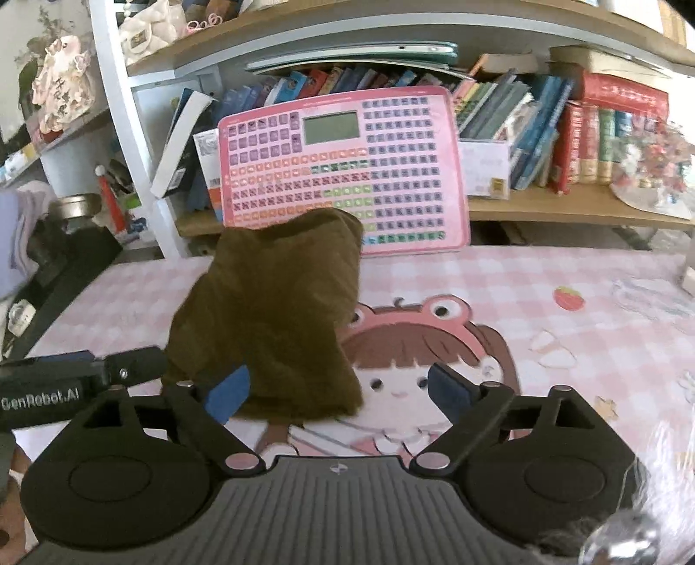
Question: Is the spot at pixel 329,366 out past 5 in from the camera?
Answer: Yes

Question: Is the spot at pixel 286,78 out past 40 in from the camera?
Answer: No

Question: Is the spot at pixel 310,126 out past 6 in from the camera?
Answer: Yes

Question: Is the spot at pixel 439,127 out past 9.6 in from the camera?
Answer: Yes

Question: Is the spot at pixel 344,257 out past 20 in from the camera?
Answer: No

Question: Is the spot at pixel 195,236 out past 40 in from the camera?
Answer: No

